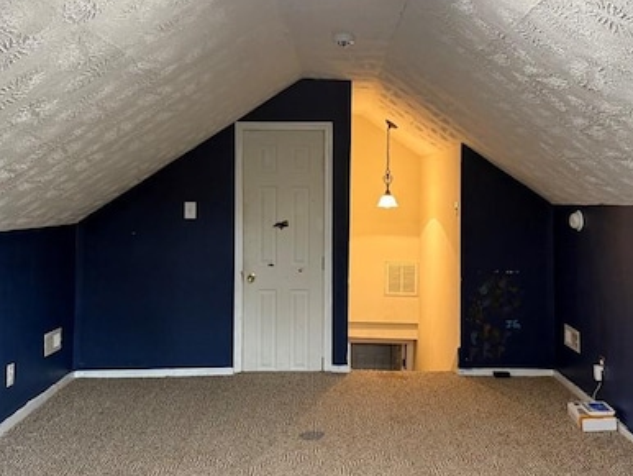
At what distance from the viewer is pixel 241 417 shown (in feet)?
12.7

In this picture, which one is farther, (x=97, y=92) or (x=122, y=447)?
(x=122, y=447)

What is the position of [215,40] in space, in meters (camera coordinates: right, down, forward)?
(-0.45, -0.88, 2.77)

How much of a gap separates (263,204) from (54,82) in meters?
2.80

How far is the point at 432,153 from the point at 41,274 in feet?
12.1

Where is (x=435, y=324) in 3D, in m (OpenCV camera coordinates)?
(1.19, 0.85, 6.26)

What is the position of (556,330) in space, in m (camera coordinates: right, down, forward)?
(1.80, 0.69, 4.68)

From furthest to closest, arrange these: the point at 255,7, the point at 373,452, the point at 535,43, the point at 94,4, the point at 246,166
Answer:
the point at 246,166
the point at 373,452
the point at 255,7
the point at 535,43
the point at 94,4

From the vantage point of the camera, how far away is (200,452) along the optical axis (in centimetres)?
337

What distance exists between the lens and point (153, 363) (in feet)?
16.0

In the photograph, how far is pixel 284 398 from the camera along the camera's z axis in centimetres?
425

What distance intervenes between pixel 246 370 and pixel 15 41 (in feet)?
11.6

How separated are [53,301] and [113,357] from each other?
0.70 meters

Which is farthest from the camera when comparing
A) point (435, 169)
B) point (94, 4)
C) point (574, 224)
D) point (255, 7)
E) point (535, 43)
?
point (435, 169)

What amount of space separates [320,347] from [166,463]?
1.86m

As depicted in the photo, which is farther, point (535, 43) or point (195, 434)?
point (195, 434)

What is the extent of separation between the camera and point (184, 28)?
240cm

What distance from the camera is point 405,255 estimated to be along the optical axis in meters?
7.78

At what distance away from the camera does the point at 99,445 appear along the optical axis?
348cm

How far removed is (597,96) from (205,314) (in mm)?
3422

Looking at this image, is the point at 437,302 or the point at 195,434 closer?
the point at 195,434

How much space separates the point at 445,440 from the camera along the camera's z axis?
11.4 ft

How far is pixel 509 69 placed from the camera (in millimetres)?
2533
